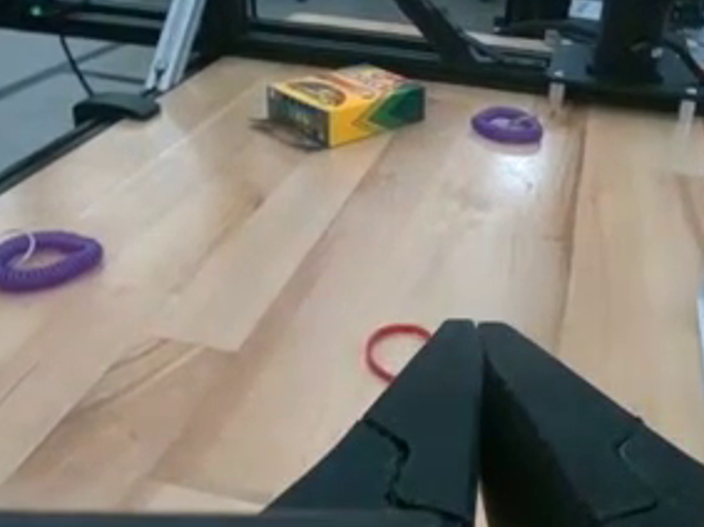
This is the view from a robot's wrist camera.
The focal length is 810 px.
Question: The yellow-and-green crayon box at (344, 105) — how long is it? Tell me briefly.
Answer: Roughly 11.8 cm at its longest.

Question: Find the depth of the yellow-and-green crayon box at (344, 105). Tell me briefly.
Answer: About 57.2 cm.

